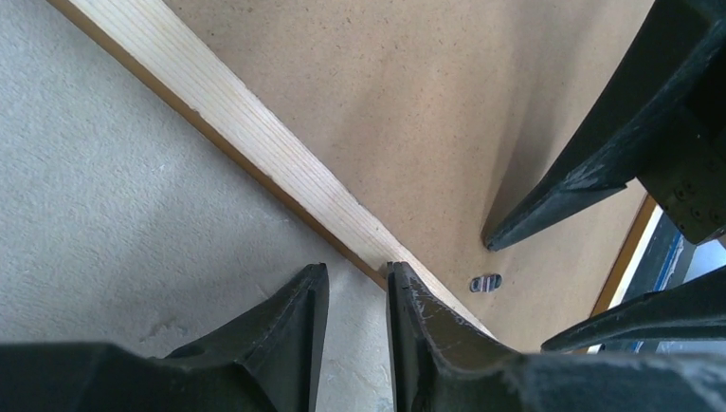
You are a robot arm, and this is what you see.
Question: The spot at pixel <570, 7> or the spot at pixel <701, 90>, farther from camera?
Answer: That would be the spot at pixel <570, 7>.

Question: For this image, determine the depth of the spot at pixel <86, 307>. [inches]
Answer: 4.5 in or so.

Question: Let me know the depth of the spot at pixel <698, 328>. [inches]
Answer: That's 5.9 in.

Question: What depth does the camera see the spot at pixel <440, 177> at, in inches?
Answer: It's roughly 6.7 in from the lens.

Question: What depth would a depth sensor at the camera report for the spot at pixel <236, 295>, in inches?
Answer: That's 5.5 in.

Question: Work out how far the spot at pixel <624, 233> is from the camera's viewpoint. [inches]
Answer: Maybe 11.2 in.

